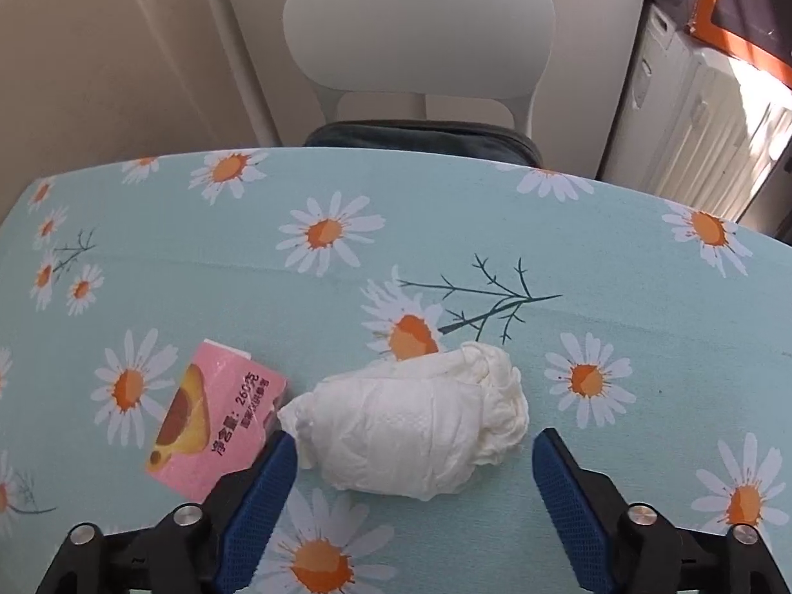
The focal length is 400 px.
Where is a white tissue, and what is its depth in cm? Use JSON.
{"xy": [411, 427], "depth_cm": 11.0}
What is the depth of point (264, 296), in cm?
18.2
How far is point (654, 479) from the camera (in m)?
0.13
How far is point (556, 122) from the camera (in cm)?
89.3
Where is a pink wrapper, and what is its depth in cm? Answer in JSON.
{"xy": [215, 429], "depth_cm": 13.1}
